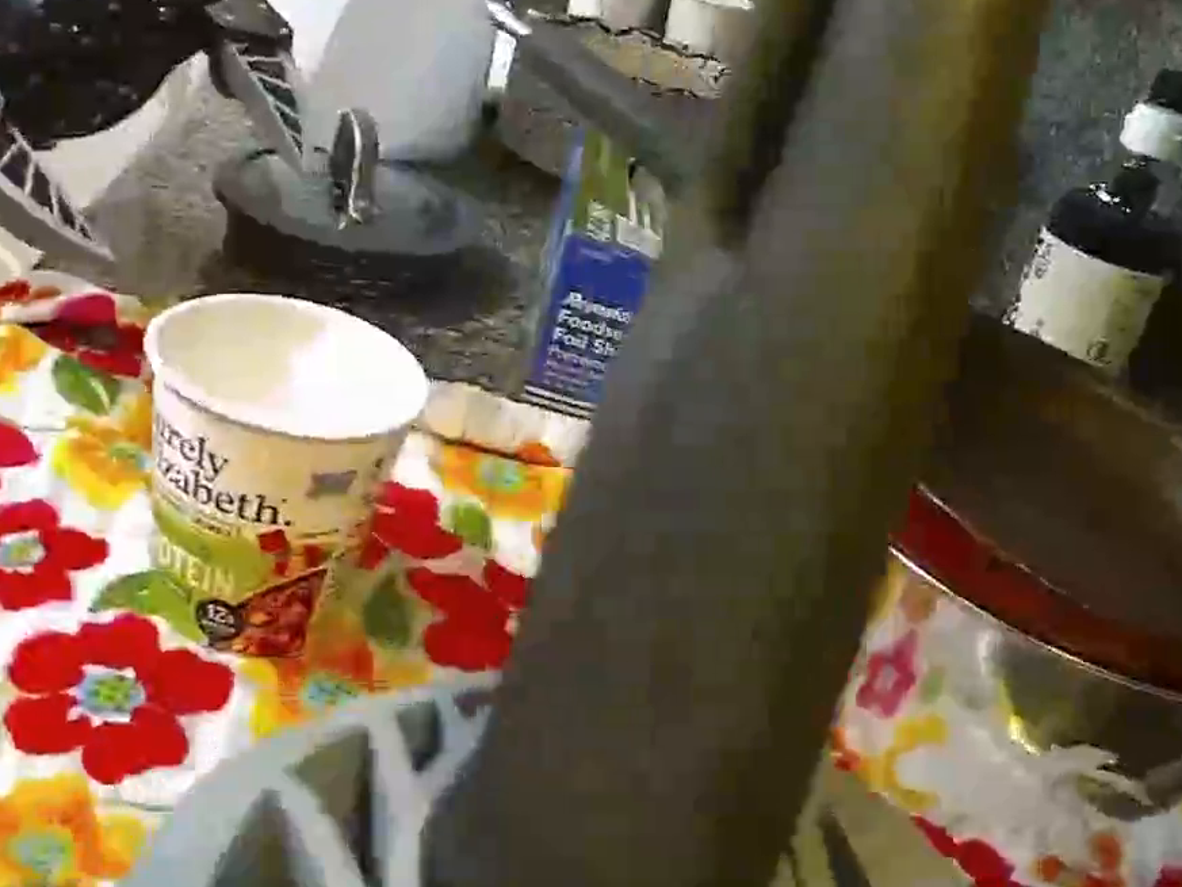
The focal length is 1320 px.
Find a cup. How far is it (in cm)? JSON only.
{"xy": [268, 490], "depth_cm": 39.5}
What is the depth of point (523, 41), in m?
0.523
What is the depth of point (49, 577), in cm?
43.2
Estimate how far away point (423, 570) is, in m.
0.487
